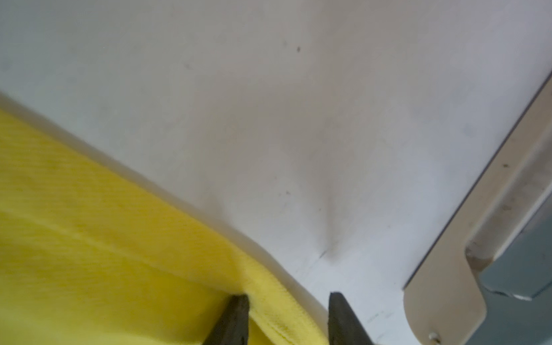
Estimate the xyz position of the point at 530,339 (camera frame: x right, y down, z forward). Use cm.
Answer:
(10.5, 6.4, 8.3)

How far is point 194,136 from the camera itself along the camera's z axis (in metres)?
0.07

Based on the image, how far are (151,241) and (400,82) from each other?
0.10 meters

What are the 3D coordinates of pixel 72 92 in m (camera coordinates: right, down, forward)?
(-0.049, -0.018, 0.058)

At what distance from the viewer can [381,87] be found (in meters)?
0.08

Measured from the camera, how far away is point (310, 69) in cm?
7.0

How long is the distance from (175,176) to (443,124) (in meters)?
0.11

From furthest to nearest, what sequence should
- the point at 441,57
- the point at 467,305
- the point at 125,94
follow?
1. the point at 467,305
2. the point at 441,57
3. the point at 125,94

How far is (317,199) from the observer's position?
0.09m

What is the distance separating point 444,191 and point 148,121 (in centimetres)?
13.2

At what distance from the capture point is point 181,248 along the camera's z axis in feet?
0.25

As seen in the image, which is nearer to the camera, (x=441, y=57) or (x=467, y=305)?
(x=441, y=57)

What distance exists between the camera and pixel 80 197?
6.4cm

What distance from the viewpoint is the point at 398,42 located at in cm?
7.5

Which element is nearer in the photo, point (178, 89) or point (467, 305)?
point (178, 89)

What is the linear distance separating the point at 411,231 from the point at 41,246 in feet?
0.48

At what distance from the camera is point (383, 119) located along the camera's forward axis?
8.4 centimetres
